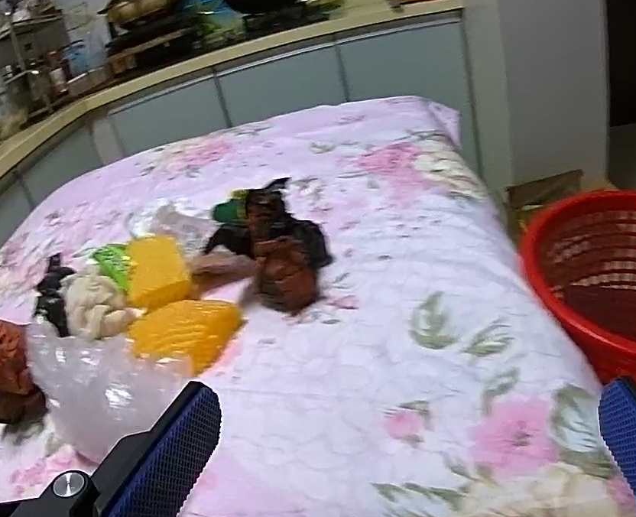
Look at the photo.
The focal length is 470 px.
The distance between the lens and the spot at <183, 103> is 1322 millimetres.
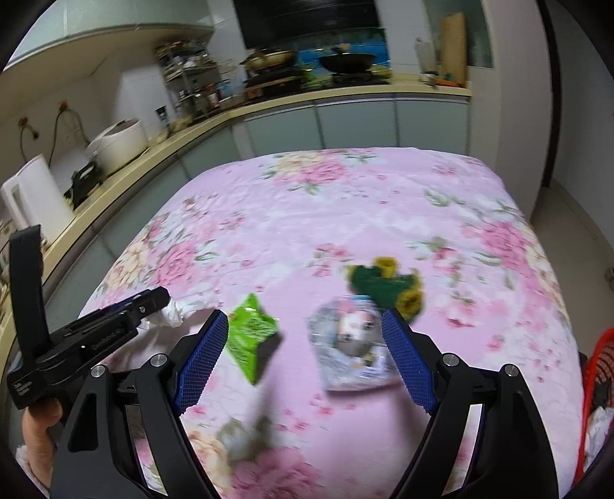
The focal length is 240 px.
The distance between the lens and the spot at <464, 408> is 47 millimetres.
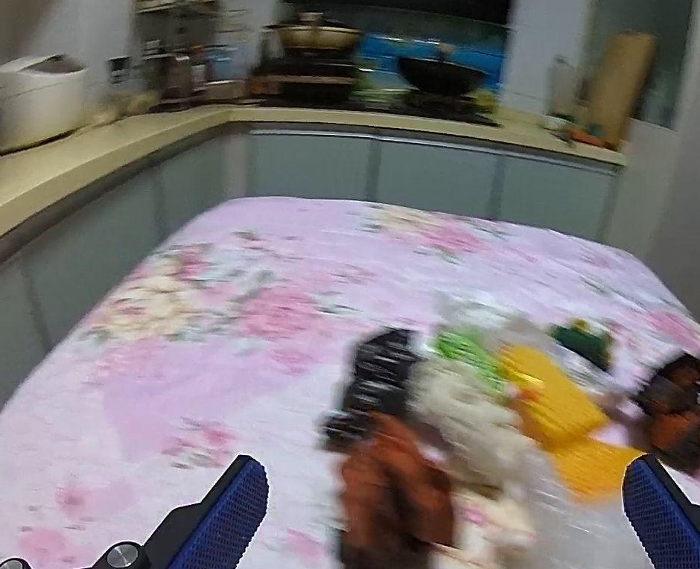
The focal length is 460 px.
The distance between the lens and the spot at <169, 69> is 1291 millimetres.
